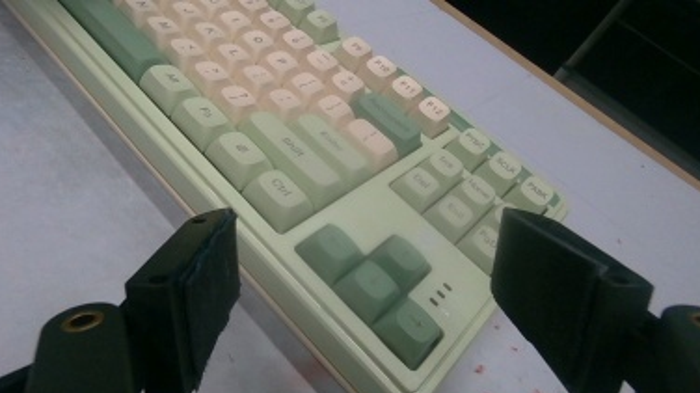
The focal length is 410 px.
Where, right or left, would the green spacebar be in a left-right mirrored copy of the picture? Right.
Left or right: which direction should I push the green spacebar to close its gap with the photo's centre line? Right.
